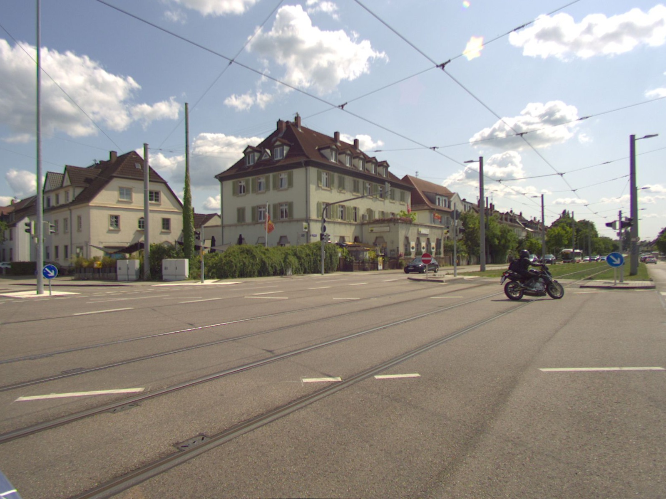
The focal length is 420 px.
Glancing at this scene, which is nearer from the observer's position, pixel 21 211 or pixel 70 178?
pixel 70 178

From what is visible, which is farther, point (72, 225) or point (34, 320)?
point (72, 225)

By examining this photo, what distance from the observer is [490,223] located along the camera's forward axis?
71467 mm

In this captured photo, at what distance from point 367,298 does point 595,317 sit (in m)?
5.88

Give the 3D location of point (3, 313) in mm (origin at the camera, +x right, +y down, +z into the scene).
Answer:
(-7982, 1518, 9550)

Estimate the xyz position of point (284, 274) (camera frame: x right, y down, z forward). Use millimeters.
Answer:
(-3529, 1722, 29803)

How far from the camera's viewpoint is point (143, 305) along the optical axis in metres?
10.8

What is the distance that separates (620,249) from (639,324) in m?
12.0

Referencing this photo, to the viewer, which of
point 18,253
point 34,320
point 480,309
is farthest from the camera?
point 18,253

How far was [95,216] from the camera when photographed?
40.6 m

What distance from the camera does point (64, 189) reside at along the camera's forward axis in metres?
45.1

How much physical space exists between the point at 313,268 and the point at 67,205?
29.7 meters

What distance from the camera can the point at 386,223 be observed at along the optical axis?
4491 cm

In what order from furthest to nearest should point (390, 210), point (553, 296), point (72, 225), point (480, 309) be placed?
point (390, 210), point (72, 225), point (553, 296), point (480, 309)

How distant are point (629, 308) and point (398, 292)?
645 cm

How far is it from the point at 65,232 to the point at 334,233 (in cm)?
2993

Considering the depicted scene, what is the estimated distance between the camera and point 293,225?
40.2 metres

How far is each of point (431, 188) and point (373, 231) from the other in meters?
29.1

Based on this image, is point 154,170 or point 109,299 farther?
point 154,170

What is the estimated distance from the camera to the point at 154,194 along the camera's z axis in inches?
1893

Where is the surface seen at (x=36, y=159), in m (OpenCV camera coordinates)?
(-13.14, -3.88, 17.58)

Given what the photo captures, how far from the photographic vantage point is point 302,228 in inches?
1514

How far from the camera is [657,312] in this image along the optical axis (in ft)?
30.4
